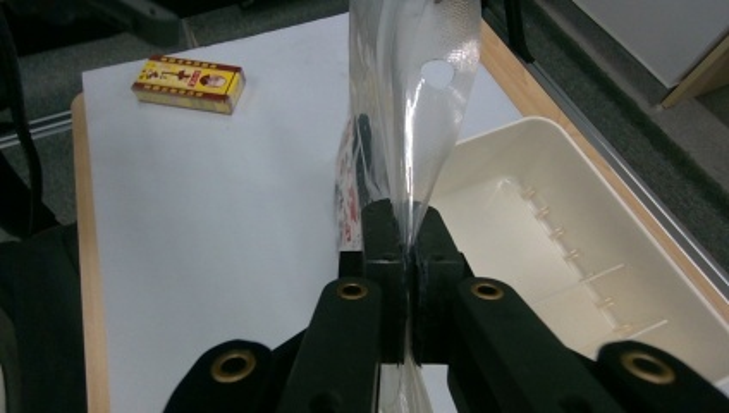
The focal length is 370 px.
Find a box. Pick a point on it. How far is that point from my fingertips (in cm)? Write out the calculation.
Where the fingertips would meet: at (393, 234), depth ≈ 11.2 cm
Box: at (181, 81), depth ≈ 45.2 cm
Forward = object depth − fingertip depth = 45.2 − 11.2 = 34.0 cm
Right of the fingertips ≈ -23.0 cm
Down from the fingertips ≈ -16.1 cm
Straight-line distance = √(forward² + right² + down²) = √(34.0² + (-23.0)² + (-16.1)²) = 44.1 cm
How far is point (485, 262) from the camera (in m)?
0.364
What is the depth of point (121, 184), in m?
0.409
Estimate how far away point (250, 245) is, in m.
0.376
